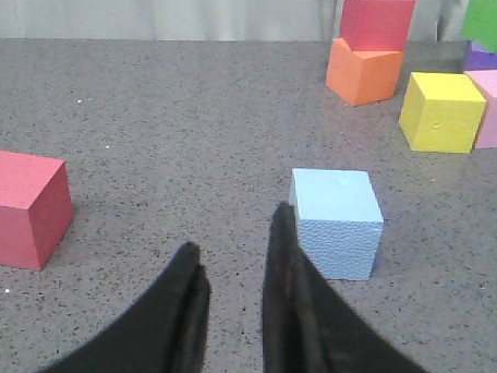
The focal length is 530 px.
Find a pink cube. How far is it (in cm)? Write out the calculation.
Location: (11, 208)
Opposite edges: (1, 263), (17, 154)
Span in the image = √((17 - 1)² + (263 - 154)²) = 110 px
Actual span ≈ 8.2 cm
Depth = focal length · actual span / span in the image = 530 · 8.2 / 110 = 39.5 cm
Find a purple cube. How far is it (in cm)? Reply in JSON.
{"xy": [479, 59], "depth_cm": 63.5}
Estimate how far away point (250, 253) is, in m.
0.42
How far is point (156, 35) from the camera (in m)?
0.76
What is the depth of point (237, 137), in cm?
56.3
